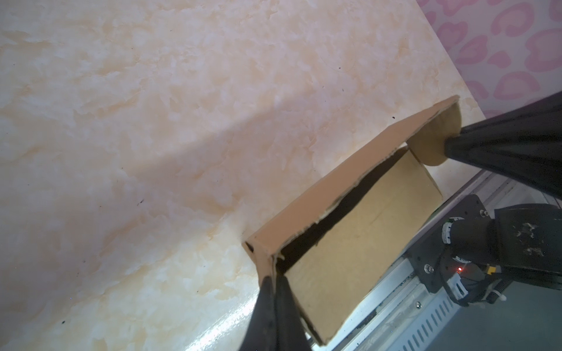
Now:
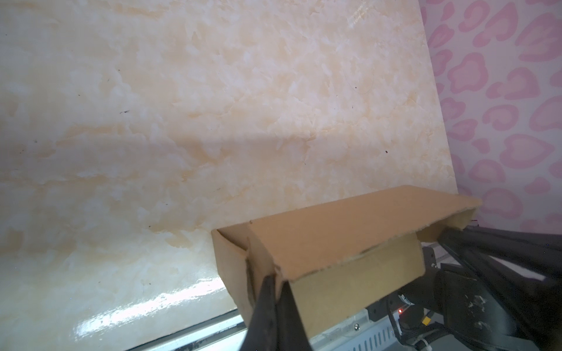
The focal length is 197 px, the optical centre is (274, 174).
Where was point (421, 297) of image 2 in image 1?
[476, 255]
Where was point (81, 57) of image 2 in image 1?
[89, 173]
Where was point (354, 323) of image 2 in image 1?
[415, 302]
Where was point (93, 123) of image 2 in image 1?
[120, 225]
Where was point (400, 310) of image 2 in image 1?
[460, 268]
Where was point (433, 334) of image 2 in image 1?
[500, 283]
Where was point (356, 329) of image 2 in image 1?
[418, 307]
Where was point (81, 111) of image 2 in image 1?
[108, 219]
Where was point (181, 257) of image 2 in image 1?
[234, 306]
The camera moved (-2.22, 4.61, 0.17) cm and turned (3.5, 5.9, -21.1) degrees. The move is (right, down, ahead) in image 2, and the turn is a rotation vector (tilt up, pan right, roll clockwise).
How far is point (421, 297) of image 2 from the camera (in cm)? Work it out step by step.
Match in image 1: (476, 255)
Lens distortion: small, but non-square pixels can throw off triangulation
Estimated depth ≈ 30.6 cm
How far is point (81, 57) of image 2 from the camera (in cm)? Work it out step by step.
Match in image 1: (89, 173)
Lens distortion: small, but non-square pixels can throw off triangulation
Estimated depth ≈ 21.2 cm
